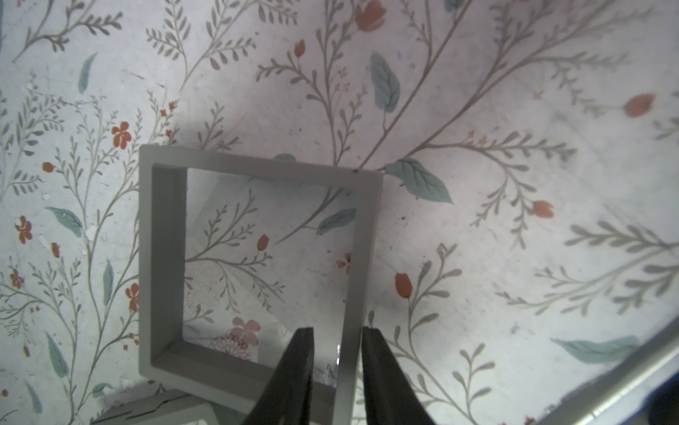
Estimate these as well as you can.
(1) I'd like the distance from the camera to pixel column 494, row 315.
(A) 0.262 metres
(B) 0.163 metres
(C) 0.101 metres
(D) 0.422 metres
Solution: C
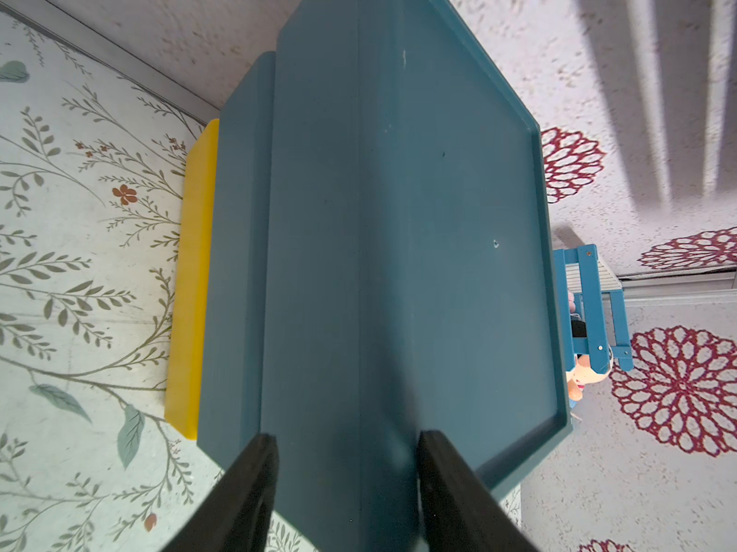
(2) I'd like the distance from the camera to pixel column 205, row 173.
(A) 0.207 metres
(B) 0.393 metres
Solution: A
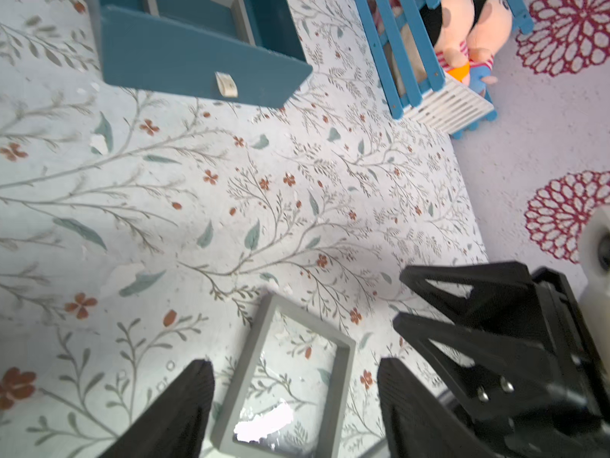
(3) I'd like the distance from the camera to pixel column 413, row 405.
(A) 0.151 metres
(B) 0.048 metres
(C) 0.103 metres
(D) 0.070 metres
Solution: D
